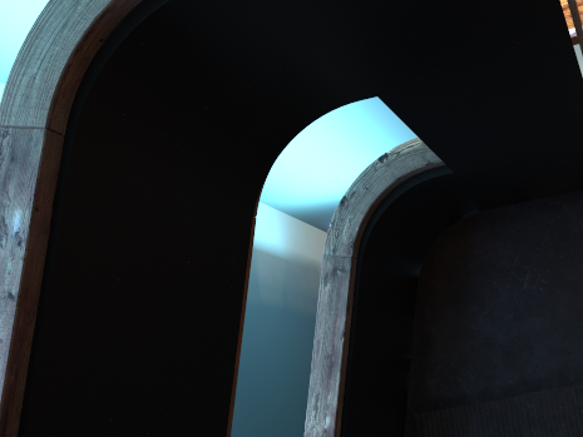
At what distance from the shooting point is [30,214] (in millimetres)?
3341

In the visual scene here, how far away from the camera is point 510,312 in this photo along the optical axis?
25.4 feet

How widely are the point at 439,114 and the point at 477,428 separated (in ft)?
10.5

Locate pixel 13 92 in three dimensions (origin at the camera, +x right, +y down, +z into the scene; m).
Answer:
(-0.85, -0.39, 3.43)

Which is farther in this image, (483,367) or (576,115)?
(483,367)

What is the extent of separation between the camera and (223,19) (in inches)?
145

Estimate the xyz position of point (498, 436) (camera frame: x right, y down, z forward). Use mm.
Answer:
(1428, 1496, 7615)

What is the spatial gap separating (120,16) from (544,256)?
493 cm

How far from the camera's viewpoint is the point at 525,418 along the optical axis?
756cm

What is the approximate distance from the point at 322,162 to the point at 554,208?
5.54 ft

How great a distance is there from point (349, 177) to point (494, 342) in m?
1.69

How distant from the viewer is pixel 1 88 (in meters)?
5.48

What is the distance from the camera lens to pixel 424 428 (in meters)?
7.79

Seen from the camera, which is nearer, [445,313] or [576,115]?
[576,115]

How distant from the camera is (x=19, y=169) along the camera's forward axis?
3378mm

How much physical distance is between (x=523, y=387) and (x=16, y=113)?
5090mm

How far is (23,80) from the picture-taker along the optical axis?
3.43m

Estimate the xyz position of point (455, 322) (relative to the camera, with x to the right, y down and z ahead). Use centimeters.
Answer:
(117, 74, 785)

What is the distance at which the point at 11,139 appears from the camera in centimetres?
340

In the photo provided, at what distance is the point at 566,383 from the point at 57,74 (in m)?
5.14
